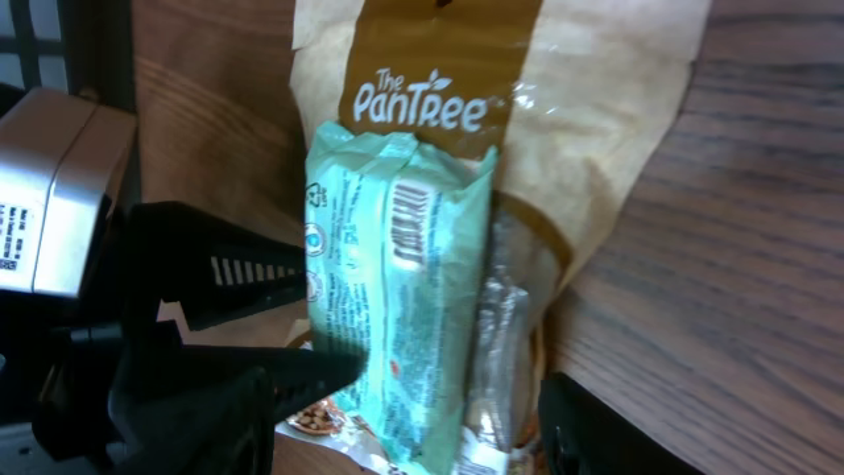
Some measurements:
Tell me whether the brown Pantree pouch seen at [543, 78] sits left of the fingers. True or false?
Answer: False
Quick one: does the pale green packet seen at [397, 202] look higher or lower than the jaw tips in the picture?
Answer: Higher
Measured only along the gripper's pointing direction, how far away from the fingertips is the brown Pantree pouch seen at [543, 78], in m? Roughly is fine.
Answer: 0.07 metres
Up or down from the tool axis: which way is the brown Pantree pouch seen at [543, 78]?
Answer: Up
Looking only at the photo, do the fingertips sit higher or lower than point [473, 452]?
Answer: Higher
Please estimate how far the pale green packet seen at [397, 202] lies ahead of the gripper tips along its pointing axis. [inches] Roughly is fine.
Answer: 2 inches
